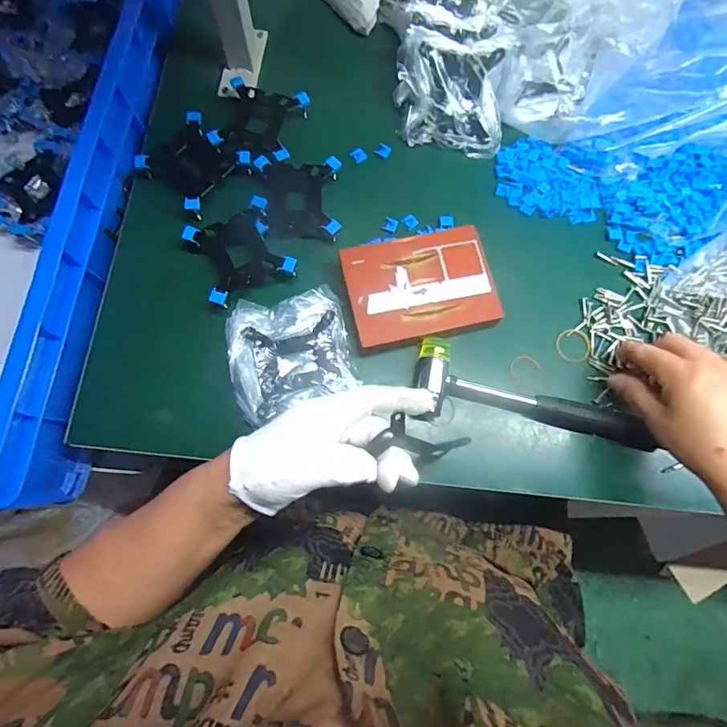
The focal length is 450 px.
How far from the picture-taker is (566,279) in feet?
1.513

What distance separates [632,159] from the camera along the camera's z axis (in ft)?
1.585

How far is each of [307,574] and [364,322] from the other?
0.216 metres

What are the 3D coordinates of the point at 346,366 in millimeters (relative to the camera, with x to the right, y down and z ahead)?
(-16, 3, 413)

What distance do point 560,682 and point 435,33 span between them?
54.8 cm

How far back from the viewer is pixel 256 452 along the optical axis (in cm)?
31.5

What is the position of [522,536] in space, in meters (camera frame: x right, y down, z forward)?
(0.198, 0.215, 0.557)

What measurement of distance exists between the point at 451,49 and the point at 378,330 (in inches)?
11.52

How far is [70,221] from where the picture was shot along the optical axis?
399mm

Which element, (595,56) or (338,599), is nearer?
(338,599)

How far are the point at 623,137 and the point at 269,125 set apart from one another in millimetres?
379

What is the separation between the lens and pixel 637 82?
0.494 metres

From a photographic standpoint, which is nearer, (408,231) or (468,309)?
(468,309)

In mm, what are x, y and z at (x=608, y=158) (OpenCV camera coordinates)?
(261, -219, 477)

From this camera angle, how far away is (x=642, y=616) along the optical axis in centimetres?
103.1

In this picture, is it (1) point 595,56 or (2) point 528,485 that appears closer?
(2) point 528,485

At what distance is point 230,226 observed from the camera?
0.437m

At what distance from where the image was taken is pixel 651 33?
0.490m

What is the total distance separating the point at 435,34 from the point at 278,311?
323 millimetres

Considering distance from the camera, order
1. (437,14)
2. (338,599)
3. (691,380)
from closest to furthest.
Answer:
(338,599) < (691,380) < (437,14)

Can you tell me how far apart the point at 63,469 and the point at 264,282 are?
266mm

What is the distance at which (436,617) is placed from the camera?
0.894ft

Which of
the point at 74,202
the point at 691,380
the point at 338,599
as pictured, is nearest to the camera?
the point at 338,599
